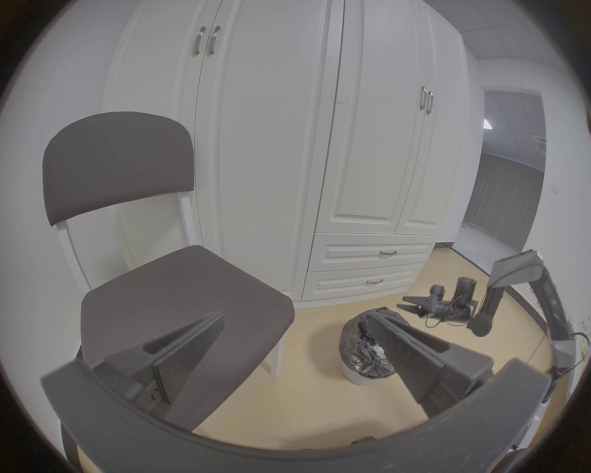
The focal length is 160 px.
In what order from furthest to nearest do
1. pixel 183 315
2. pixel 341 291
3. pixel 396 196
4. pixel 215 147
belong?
1. pixel 341 291
2. pixel 396 196
3. pixel 215 147
4. pixel 183 315

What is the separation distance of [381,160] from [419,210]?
1.145ft

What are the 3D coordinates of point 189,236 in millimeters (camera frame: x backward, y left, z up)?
(-427, 321, 1)

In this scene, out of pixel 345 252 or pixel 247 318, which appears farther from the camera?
pixel 345 252

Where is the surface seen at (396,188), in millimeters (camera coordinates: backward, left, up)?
(-560, -405, 193)

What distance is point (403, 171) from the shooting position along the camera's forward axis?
0.53 metres

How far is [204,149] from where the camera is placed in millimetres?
383

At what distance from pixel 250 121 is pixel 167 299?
18.74 inches

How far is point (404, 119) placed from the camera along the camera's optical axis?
433 mm

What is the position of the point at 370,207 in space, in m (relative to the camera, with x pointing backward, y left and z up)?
(-0.576, -0.288, 0.116)

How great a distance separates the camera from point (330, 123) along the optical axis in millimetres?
414

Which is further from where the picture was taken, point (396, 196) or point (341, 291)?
point (341, 291)

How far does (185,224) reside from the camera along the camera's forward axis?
41.2 cm

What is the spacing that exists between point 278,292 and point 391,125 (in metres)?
0.65

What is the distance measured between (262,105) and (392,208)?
0.61m

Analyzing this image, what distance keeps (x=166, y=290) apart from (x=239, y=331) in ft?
0.59

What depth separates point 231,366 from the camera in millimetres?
171

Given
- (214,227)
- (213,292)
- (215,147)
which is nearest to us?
(213,292)

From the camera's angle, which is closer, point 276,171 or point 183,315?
point 183,315

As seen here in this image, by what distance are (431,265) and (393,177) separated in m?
1.36

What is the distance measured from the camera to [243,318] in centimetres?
24.8

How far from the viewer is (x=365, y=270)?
734mm

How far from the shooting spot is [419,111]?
419mm
